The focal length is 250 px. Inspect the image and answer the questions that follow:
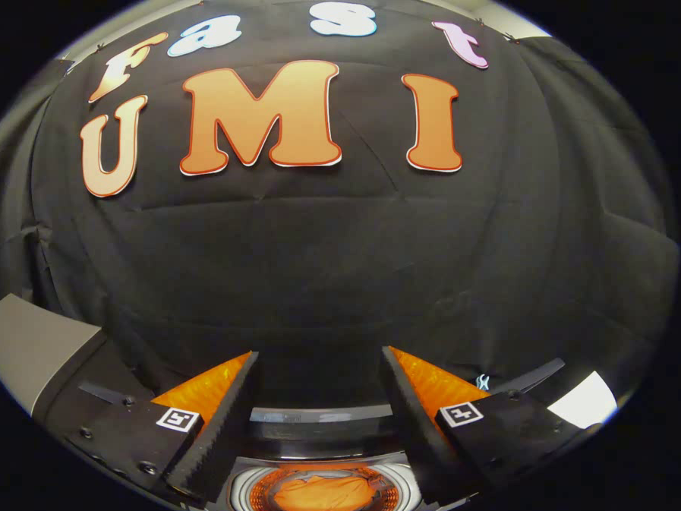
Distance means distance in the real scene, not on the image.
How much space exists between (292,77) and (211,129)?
229 millimetres

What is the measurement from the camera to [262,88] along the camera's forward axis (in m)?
0.398

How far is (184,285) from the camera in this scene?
0.537 m

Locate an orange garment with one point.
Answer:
(323, 495)

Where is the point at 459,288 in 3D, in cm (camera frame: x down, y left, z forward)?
(11.0, -34.5, 64.0)

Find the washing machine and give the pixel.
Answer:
(321, 415)

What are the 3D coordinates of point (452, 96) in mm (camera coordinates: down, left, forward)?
(-469, -306, 446)

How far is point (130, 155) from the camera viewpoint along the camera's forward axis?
39.4 cm

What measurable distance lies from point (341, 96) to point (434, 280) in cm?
56.7

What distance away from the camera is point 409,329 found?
66.4 centimetres

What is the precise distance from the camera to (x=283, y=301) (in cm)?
58.2

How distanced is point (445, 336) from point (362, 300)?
1.140ft

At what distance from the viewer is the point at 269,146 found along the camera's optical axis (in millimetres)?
451

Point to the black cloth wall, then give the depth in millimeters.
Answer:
(313, 265), 558 millimeters

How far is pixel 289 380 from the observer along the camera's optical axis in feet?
2.244

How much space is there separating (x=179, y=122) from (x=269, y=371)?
2.757 ft

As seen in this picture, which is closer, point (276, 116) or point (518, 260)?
point (276, 116)

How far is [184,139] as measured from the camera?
1.356 feet

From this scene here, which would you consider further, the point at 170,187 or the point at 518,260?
the point at 518,260

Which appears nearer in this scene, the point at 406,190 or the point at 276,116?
the point at 276,116
